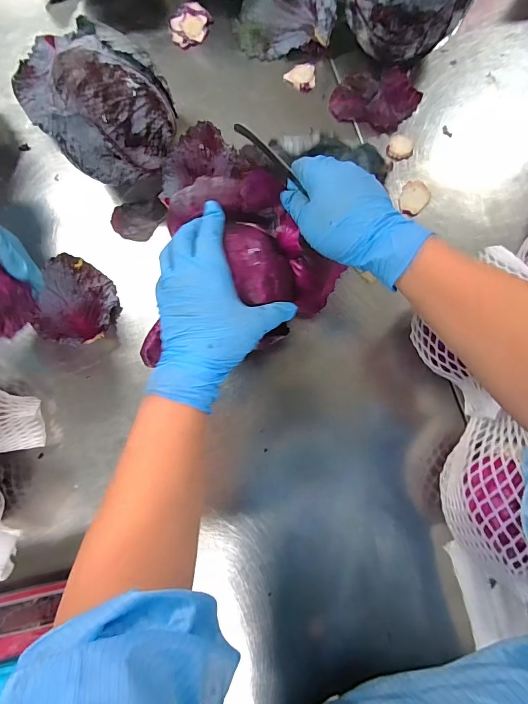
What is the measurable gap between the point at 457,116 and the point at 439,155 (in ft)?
0.21

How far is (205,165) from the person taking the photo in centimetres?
49.3

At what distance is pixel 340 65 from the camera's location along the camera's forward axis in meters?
0.52

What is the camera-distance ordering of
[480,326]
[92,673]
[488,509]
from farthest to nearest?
[488,509] → [480,326] → [92,673]

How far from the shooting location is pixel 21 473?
49.1 cm

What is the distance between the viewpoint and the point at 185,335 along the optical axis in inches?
12.43

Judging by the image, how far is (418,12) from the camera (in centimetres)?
40.3

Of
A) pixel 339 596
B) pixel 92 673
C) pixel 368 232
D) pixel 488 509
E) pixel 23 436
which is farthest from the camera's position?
pixel 339 596

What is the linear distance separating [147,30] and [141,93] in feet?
0.82

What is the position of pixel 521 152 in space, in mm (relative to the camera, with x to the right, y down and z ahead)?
(332, -258, 477)

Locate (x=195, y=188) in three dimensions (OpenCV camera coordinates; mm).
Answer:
(-67, -161, 363)

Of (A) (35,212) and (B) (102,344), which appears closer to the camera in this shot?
(B) (102,344)

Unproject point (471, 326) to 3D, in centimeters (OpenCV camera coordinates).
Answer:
(15.3, -1.9, 27.6)

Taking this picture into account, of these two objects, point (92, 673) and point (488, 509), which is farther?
point (488, 509)

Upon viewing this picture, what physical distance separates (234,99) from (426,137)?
268mm

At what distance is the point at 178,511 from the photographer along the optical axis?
0.29m

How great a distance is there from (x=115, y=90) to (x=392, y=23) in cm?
32.0

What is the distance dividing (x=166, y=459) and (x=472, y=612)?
361 mm

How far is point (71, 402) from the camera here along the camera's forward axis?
479mm

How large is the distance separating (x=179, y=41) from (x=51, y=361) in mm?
481

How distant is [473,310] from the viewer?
0.27m

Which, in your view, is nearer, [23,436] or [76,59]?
[76,59]

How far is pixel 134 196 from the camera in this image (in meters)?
0.52
